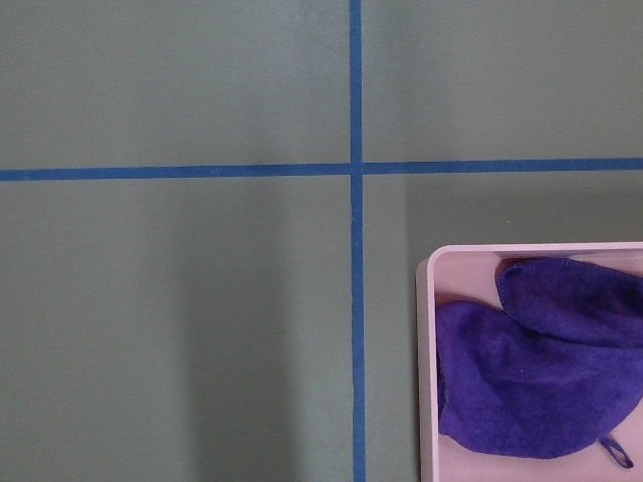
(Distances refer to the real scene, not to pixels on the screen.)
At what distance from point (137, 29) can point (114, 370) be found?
29.9 cm

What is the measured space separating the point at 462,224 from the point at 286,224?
0.149 metres

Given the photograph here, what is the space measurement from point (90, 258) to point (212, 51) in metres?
0.210

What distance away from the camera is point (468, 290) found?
387mm

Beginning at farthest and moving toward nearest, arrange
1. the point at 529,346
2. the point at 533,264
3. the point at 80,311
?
the point at 80,311, the point at 533,264, the point at 529,346

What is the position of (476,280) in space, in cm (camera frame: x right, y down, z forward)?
(12.8, 3.4, 38.7)

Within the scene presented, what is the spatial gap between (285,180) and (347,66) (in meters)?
0.112

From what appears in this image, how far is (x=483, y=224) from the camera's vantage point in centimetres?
39.3

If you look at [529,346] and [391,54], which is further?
[391,54]

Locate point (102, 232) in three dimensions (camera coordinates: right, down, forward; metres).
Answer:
(-0.192, -0.006, 0.405)

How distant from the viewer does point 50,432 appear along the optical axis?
401 millimetres

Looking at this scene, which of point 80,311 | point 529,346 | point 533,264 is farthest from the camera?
point 80,311

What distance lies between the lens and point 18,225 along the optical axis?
1.342 ft

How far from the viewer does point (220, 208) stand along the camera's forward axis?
1.318 feet

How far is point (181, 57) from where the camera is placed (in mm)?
408

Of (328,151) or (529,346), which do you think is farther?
(328,151)

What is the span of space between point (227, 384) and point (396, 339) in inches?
5.85

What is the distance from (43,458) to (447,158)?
435 millimetres

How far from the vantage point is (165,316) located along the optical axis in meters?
0.401

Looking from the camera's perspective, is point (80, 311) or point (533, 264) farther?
point (80, 311)

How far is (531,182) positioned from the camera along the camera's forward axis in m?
0.392

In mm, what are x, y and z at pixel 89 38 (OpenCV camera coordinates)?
(-207, -179, 412)

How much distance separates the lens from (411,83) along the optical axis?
0.399 meters
